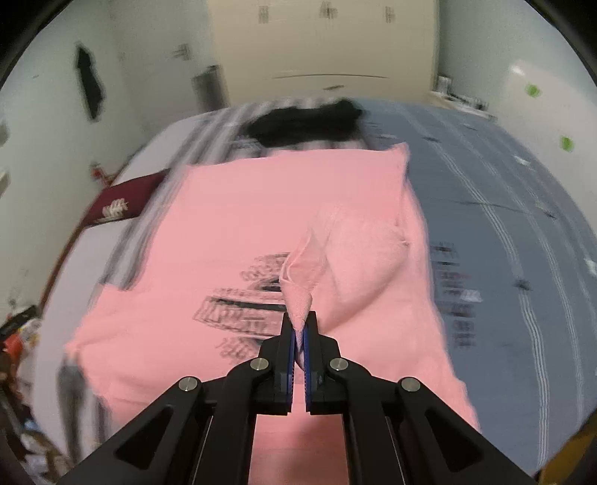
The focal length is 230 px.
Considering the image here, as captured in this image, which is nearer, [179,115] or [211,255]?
[211,255]

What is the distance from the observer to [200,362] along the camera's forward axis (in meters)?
0.253

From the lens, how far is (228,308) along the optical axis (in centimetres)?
29.9

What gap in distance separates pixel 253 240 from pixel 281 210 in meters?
0.080

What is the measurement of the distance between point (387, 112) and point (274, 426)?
97.5cm

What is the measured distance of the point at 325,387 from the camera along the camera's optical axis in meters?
0.073

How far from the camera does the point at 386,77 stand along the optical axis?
115.4 centimetres

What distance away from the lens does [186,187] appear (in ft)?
1.649

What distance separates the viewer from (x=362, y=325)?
0.248 m

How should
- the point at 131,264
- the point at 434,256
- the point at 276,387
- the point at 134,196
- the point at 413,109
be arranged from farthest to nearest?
1. the point at 413,109
2. the point at 134,196
3. the point at 131,264
4. the point at 434,256
5. the point at 276,387

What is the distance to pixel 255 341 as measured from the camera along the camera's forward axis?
268mm

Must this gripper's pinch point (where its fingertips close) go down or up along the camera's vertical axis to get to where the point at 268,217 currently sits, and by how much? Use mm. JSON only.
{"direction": "up", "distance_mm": 109}

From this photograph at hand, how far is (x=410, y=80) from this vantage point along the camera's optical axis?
1.131 metres

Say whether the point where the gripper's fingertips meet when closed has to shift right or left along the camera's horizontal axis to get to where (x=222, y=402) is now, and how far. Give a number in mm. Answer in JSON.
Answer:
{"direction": "left", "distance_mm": 25}

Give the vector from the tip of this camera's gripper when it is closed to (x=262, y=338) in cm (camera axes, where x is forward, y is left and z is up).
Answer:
(14.2, 4.5, -6.1)

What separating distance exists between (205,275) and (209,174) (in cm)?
31.1

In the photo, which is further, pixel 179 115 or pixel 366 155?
pixel 179 115

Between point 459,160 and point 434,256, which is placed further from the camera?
point 459,160

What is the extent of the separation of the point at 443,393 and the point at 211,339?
29.5 centimetres

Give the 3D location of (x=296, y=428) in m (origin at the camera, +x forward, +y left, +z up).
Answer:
(0.200, 0.002, -0.181)

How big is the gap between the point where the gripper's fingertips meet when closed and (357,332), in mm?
137

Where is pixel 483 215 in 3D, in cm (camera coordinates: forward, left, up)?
(36.8, -38.7, 9.2)

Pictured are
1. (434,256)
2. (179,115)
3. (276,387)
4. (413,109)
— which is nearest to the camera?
(276,387)

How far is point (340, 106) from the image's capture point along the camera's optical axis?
590 mm

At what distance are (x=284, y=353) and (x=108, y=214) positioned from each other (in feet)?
2.130

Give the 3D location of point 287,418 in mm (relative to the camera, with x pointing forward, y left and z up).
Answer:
(208, 12, -172)

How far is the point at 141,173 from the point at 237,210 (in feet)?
1.682
